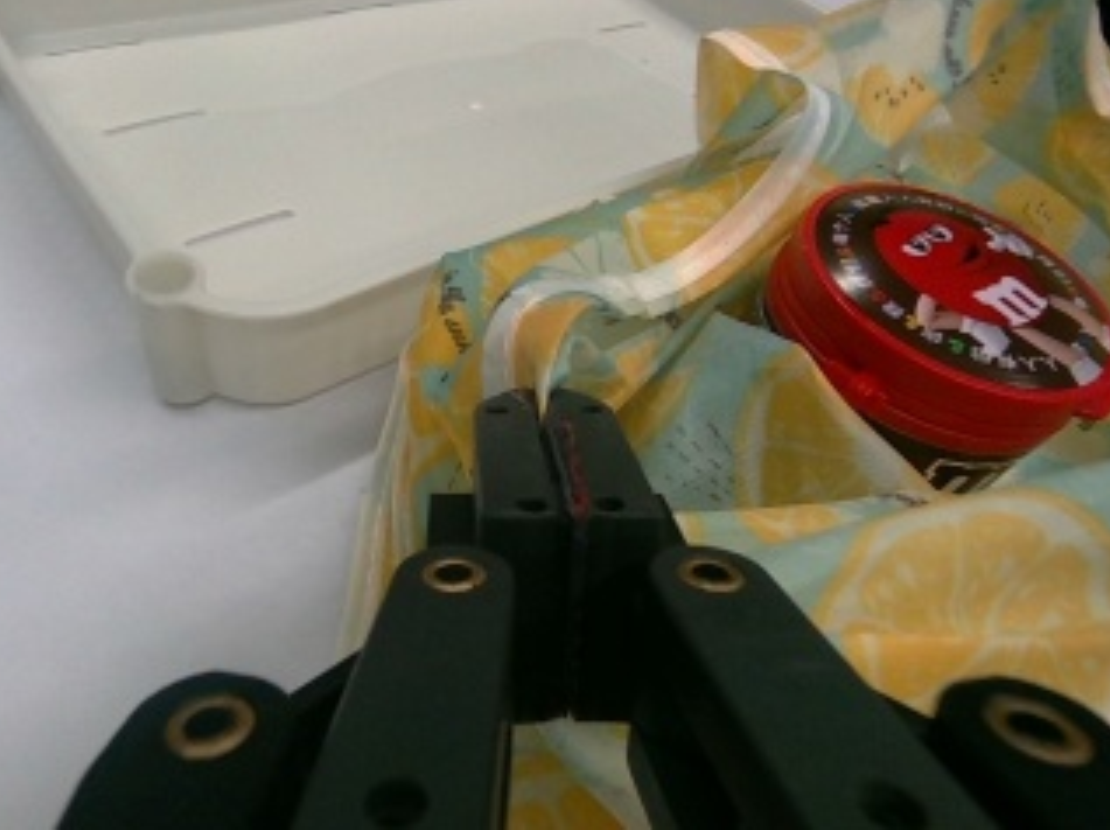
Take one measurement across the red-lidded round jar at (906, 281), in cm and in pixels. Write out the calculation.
True size: about 6.4 cm
Endpoints: (821, 196), (1057, 432)
Apparent size = sqrt((1057 - 821)^2 + (432 - 196)^2) = 334 px
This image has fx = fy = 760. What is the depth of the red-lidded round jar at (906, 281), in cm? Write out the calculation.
Distance from the camera = focal length * true size / apparent size = 760 * 6.4 / 334 = 14.6 cm
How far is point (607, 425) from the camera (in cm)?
10.0
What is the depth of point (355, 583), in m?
0.165
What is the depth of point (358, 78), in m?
0.302
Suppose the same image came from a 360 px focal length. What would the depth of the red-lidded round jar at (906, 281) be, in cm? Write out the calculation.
Distance from the camera = focal length * true size / apparent size = 360 * 6.4 / 334 = 6.9 cm
